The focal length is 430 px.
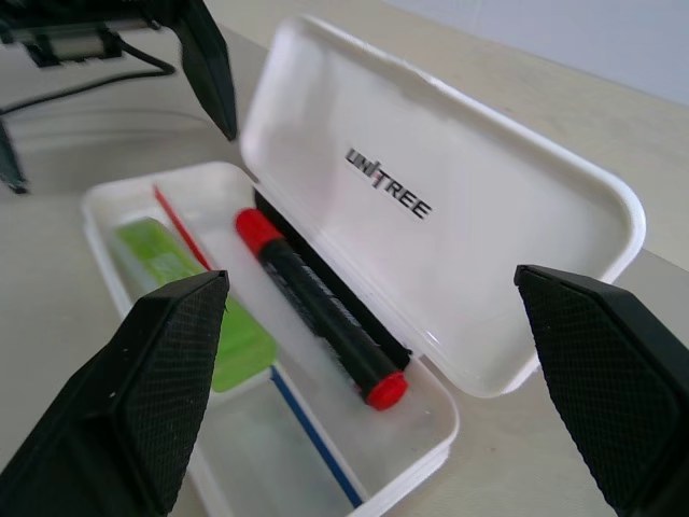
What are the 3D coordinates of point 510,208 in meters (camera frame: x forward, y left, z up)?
(0.149, -0.060, 0.018)

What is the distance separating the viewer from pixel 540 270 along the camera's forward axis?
9.4cm

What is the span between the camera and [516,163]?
148mm

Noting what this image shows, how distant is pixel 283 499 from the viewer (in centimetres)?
13.8

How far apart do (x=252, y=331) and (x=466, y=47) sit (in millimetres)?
579

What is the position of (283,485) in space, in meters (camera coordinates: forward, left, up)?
(0.141, 0.019, -0.076)

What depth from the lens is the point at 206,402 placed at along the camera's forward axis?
0.286 feet

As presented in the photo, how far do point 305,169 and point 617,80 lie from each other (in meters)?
0.51

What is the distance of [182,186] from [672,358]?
0.768 feet

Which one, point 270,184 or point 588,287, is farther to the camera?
point 270,184

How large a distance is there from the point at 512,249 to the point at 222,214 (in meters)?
0.16

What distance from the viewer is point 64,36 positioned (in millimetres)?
173

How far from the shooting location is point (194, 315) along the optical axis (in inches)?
3.17

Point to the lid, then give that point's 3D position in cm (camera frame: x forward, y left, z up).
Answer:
[452,206], at (16.5, -4.4, 2.0)

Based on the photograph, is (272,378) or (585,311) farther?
(272,378)

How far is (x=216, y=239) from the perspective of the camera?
22.9cm

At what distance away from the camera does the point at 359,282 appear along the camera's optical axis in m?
0.20

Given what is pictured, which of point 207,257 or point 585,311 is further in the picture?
point 207,257
